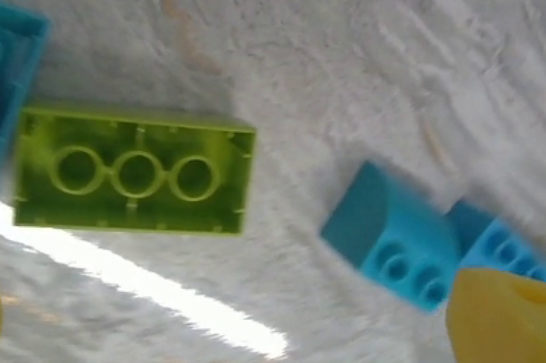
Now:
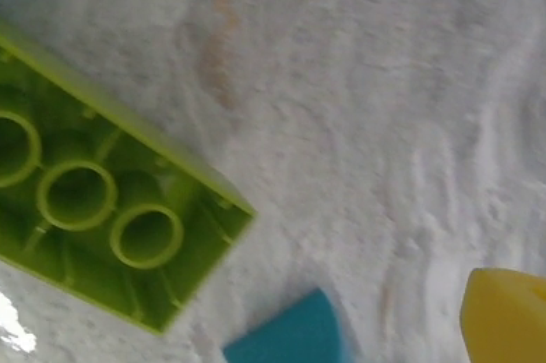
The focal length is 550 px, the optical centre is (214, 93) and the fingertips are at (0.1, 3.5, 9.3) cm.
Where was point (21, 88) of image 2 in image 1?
[73, 130]
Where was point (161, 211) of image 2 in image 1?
[193, 159]
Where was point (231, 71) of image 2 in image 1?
[204, 49]
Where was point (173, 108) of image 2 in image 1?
[181, 92]
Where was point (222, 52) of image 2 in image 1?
[191, 40]
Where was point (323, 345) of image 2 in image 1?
[377, 197]
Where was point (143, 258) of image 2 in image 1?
[201, 193]
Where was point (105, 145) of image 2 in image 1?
[139, 138]
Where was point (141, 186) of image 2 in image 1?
[181, 149]
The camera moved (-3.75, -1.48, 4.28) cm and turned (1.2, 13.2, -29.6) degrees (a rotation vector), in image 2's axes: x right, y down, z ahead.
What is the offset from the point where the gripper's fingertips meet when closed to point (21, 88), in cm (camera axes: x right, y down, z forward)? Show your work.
Same point in image 1: (73, 130)
Lens distortion: small
Corrected for the turn = (73, 130) rotated by (-1.2, -13.2, 29.6) degrees = (-70, 29)
Shift in x = -70 − 21 = -91 px
Pixels from centre = -70 − 214 = -284 px
Depth = (focal length × move right − pixels from centre × move ahead) ÷ shift = (550 × (-3.75) − (-284) × 4.28) ÷ (-91) = (-2062.5 − (-1215.52)) ÷ (-91) = -846.98 ÷ (-91) = 9.3 cm
Right of the camera = (x − centre x) × depth ÷ focal length = (21 − 214) × 9.3 ÷ 550 = -3.3 cm
Down from the camera = (y − centre y) × depth ÷ focal length = (88 − 93) × 9.3 ÷ 550 = -0.1 cm
From the fingertips = (right, down, depth) − fingertips = (-3.3, -0.1, 9.3) − (0.1, 3.5, 9.3) = (-3.4, -3.6, 0.0) cm
Between the fingers? no
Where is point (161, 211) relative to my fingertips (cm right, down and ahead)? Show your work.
Same point in image 1: (193, 159)
Lens distortion: small
Corrected for the turn = (193, 159) rotated by (-1.2, -13.2, 29.6) degrees = (33, 120)
Shift in x = 33 − 161 = -128 px
Pixels from centre = 33 − 214 = -181 px
Depth = (focal length × move right − pixels from centre × move ahead) ÷ shift = (550 × (-3.75) − (-181) × 4.28) ÷ (-128) = (-2062.5 − (-774.68)) ÷ (-128) = -1287.82 ÷ (-128) = 10.1 cm
Right of the camera = (x − centre x) × depth ÷ focal length = (161 − 214) × 10.1 ÷ 550 = -1.0 cm
Down from the camera = (y − centre y) × depth ÷ focal length = (211 − 93) × 10.1 ÷ 550 = 2.2 cm
From the fingertips = (right, down, depth) − fingertips = (-1.0, 2.2, 10.1) − (0.1, 3.5, 9.3) = (-1.1, -1.3, 0.8) cm
Between the fingers? maybe
